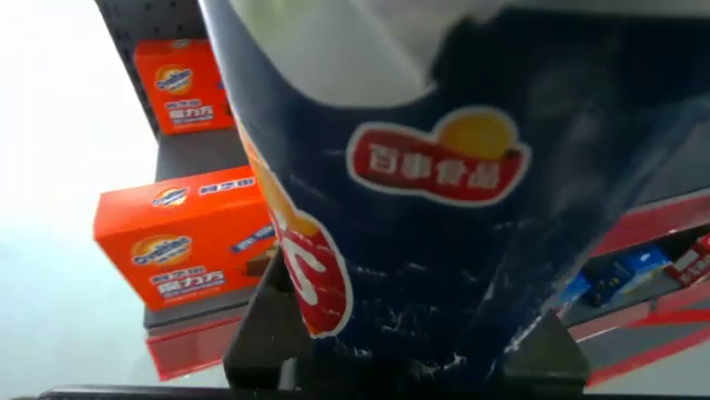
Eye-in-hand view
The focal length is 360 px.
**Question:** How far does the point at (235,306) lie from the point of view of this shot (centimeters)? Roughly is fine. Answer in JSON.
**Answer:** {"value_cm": 29}

